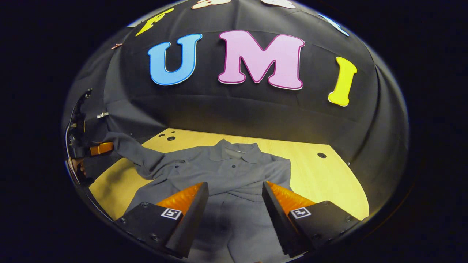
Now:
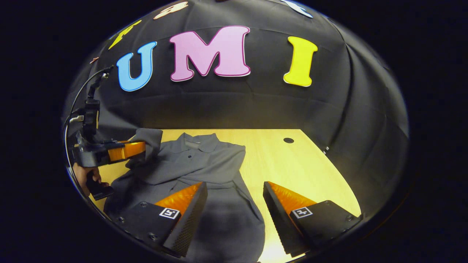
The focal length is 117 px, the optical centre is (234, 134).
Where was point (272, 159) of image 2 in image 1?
[311, 173]
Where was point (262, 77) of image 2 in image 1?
[310, 93]
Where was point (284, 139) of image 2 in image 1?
[318, 154]
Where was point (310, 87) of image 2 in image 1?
[346, 107]
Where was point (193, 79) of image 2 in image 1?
[244, 84]
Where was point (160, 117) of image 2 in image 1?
[193, 118]
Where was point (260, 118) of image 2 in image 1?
[299, 132]
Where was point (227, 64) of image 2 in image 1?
[282, 74]
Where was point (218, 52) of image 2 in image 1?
[274, 61]
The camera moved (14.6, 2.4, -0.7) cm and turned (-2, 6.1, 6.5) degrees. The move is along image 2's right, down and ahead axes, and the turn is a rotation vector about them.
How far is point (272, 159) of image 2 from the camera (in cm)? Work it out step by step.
Same point in image 1: (311, 173)
Lens distortion: too large to triangulate
Estimated depth ≈ 42.9 cm
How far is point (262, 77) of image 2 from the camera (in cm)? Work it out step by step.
Same point in image 1: (310, 93)
Lens distortion: too large to triangulate
Estimated depth ≈ 44.9 cm
